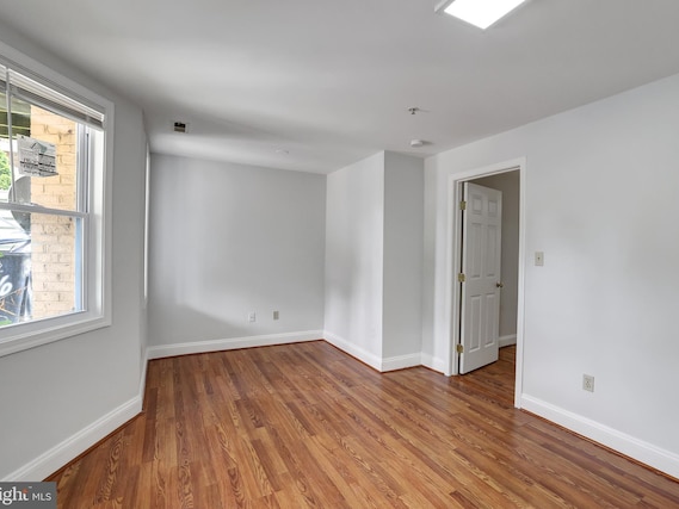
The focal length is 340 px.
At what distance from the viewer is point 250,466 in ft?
6.87

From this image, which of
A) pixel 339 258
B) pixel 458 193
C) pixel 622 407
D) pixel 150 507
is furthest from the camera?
pixel 339 258

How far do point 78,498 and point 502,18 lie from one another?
3.14 metres

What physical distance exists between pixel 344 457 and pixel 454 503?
0.71 meters

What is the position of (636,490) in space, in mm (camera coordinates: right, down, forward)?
(1671, 1327, 1826)

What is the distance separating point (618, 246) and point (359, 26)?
84.7 inches

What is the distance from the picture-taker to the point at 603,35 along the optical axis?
1595 mm

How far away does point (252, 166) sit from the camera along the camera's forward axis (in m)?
4.55

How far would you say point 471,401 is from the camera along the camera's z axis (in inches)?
117

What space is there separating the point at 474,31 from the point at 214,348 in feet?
13.8

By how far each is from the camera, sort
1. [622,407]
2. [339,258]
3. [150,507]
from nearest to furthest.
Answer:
[150,507], [622,407], [339,258]

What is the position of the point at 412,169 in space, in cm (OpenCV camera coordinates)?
(84, -97, 383)

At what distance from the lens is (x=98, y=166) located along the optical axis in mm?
2375

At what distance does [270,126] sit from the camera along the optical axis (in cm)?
307

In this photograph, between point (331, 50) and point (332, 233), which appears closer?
point (331, 50)

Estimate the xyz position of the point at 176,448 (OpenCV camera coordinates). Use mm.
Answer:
(-1067, 1278, 2286)

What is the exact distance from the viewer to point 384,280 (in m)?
3.70

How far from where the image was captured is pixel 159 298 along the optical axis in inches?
161

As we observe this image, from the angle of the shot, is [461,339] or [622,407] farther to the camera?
[461,339]

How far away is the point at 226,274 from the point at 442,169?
2938 mm

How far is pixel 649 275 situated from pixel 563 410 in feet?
3.86

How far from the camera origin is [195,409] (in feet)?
9.33

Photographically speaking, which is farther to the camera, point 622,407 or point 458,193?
point 458,193
